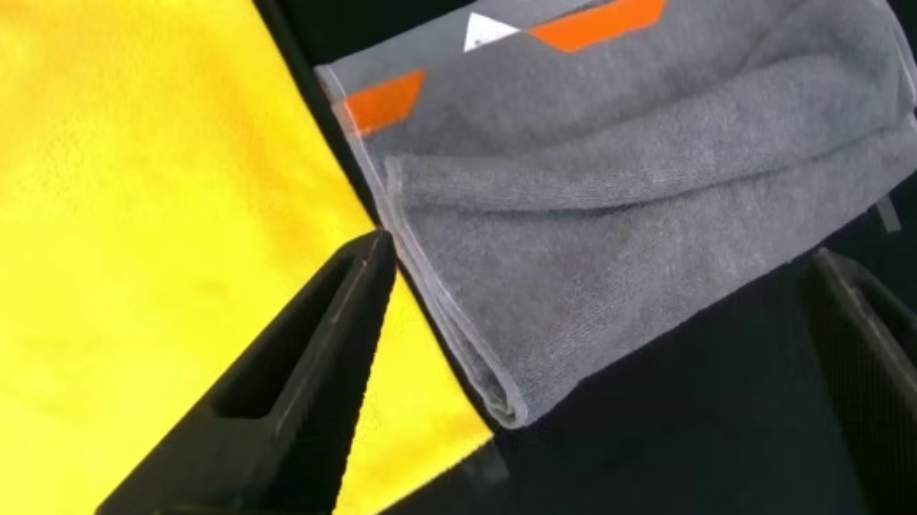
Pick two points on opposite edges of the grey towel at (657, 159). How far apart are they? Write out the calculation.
Physical span ≈ 15.6 cm
Edges: (588, 49), (737, 287)
Span in pixels = √((737 - 588)² + (287 - 49)²) = 281 px
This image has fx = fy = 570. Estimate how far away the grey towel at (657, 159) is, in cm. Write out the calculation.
Depth = focal length · physical span / span in pixels = 570 · 15.6 / 281 = 31.6 cm
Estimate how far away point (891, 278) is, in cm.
37.8
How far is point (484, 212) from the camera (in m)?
0.277
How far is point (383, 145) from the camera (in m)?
0.261
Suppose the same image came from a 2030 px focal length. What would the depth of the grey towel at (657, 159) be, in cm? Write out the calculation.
Depth = focal length · physical span / span in pixels = 2030 · 15.6 / 281 = 112.7 cm
